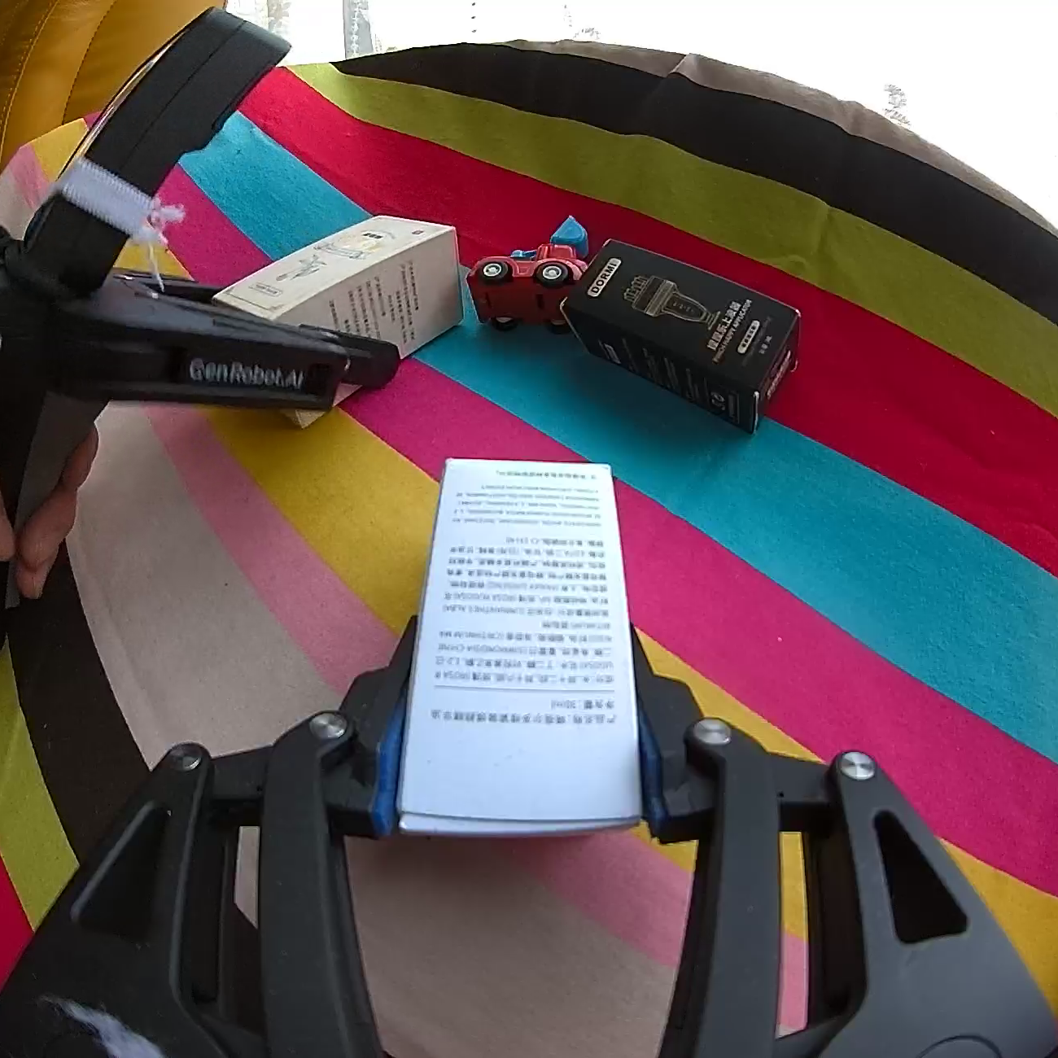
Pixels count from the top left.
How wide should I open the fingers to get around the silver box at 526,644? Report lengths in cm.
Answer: The physical width of the silver box at 526,644 comes out to 4.1 cm.
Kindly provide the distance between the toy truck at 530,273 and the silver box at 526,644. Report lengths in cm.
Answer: The vector from the toy truck at 530,273 to the silver box at 526,644 has a length of 16.4 cm.
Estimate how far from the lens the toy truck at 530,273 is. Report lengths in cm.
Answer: The z-distance from the camera to the toy truck at 530,273 is 19.6 cm.
